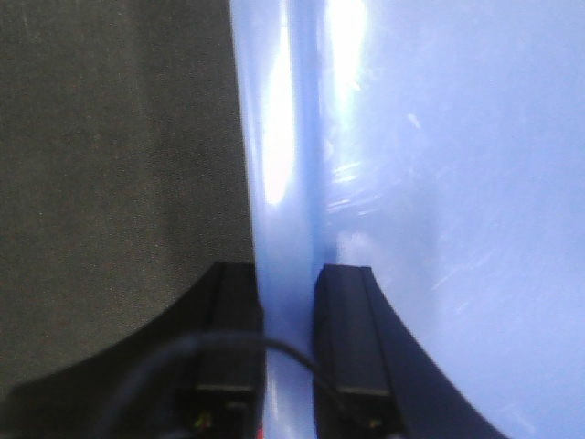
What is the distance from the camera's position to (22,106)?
0.28 meters

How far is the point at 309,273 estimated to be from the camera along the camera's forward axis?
0.11m

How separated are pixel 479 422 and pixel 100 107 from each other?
0.27m

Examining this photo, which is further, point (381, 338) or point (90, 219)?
point (90, 219)

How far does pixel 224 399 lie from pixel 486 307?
122 mm

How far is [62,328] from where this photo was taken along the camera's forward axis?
275mm

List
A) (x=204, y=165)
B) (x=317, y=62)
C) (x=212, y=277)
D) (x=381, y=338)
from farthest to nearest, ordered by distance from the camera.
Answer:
1. (x=204, y=165)
2. (x=317, y=62)
3. (x=212, y=277)
4. (x=381, y=338)

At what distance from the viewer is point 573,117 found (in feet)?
0.48

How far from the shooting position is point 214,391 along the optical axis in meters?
0.07

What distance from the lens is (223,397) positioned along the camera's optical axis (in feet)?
0.25

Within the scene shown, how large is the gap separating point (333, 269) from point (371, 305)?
0.057ft

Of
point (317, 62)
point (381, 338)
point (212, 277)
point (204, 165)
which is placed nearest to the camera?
point (381, 338)

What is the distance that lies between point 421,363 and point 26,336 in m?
0.27

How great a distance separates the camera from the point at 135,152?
26.2cm

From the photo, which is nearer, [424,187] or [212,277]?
[212,277]

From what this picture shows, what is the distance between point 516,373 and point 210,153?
6.99 inches

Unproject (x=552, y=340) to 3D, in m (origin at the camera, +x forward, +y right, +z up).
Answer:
(0.164, 0.097, -0.051)

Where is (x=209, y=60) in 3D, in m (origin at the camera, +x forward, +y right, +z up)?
(0.261, -0.042, 0.080)

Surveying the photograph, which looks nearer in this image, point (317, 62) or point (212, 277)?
point (212, 277)

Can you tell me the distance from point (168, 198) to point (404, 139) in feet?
0.59

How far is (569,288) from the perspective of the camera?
158mm

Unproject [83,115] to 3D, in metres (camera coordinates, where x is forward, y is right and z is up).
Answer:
(0.311, -0.136, 0.058)

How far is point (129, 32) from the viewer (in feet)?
0.87
